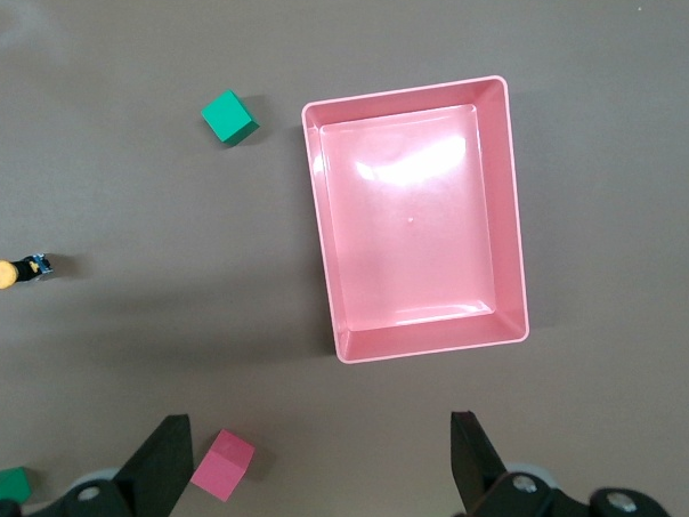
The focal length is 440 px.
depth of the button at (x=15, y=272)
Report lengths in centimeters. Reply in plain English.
The distance between the lens and the button at (x=15, y=272) is 59.1 cm.
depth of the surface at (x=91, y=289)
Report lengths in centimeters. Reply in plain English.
The distance between the lens and the surface at (x=91, y=289) is 65.9 cm.
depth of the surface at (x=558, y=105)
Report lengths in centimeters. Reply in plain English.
The distance between the lens and the surface at (x=558, y=105) is 59.3 cm.
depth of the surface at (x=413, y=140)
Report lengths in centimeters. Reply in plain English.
The distance between the lens and the surface at (x=413, y=140) is 60.6 cm.
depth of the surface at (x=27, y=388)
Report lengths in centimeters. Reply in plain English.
The distance between the lens and the surface at (x=27, y=388) is 68.7 cm.
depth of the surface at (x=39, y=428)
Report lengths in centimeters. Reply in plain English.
The distance between the lens and the surface at (x=39, y=428) is 69.7 cm.
